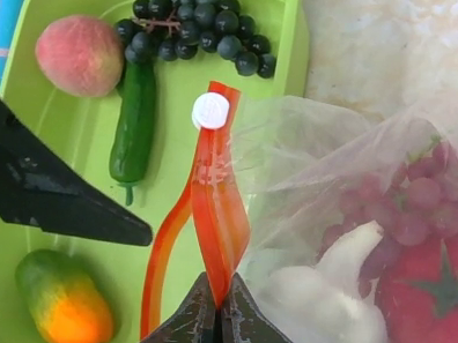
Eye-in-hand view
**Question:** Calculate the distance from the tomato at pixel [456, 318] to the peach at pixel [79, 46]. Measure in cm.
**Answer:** about 35.2 centimetres

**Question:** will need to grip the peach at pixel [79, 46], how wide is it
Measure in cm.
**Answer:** about 7.4 centimetres

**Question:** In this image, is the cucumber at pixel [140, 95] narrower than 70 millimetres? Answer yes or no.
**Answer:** yes

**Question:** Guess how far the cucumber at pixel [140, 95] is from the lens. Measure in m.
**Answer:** about 0.434 metres

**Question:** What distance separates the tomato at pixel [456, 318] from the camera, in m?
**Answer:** about 0.251 metres

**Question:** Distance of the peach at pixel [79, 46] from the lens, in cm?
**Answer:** about 41.9 centimetres

